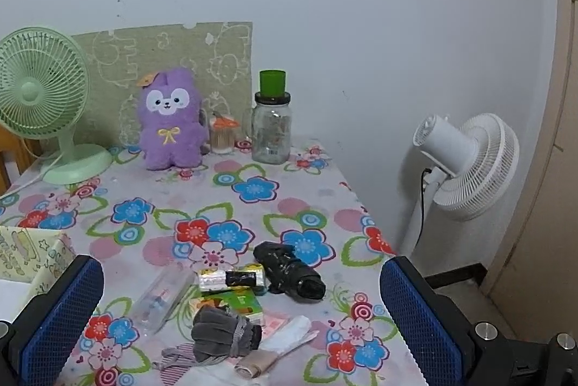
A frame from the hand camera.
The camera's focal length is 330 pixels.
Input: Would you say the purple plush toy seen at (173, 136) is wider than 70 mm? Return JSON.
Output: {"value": true}
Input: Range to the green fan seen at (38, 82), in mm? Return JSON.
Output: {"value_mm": 489}
